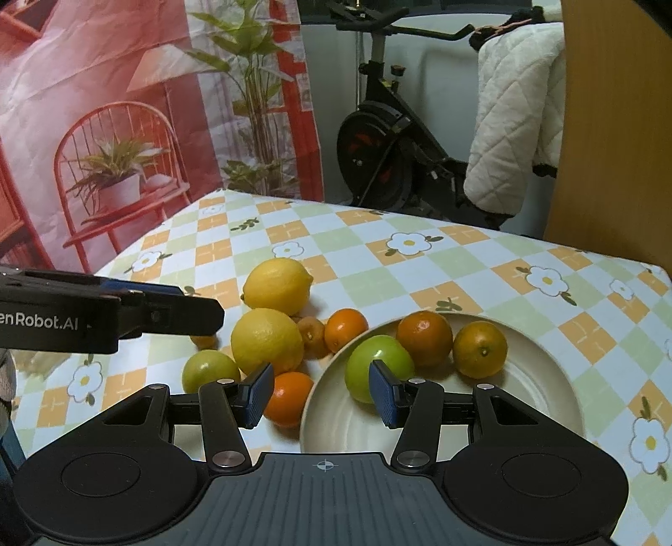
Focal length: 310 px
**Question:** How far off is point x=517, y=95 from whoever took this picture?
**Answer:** 46.8 centimetres.

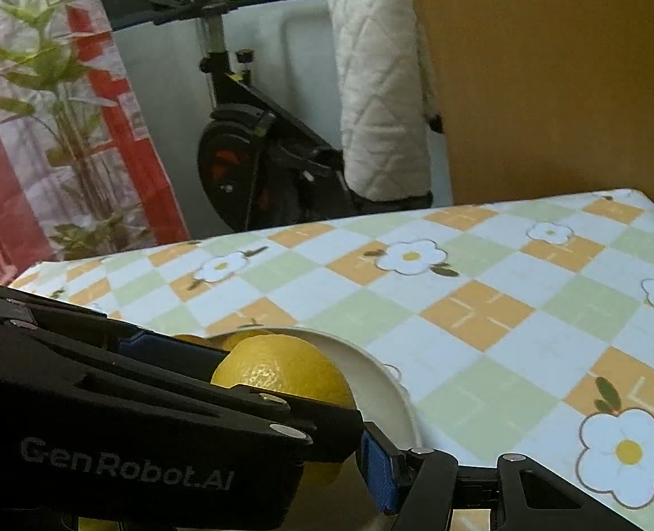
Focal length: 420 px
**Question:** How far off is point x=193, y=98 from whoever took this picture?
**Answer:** 147.8 centimetres.

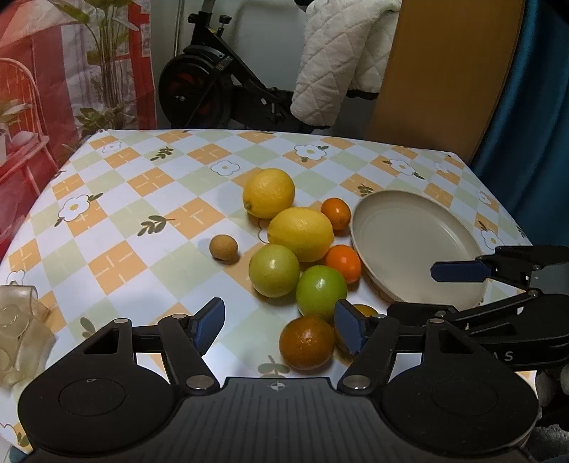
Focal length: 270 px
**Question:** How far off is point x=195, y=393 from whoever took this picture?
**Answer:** 5.5 centimetres.

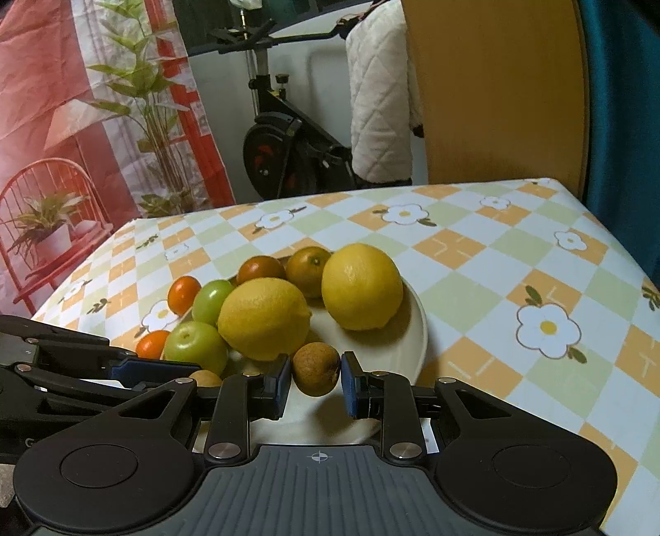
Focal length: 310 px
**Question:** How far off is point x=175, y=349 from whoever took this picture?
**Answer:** 19.5 centimetres.

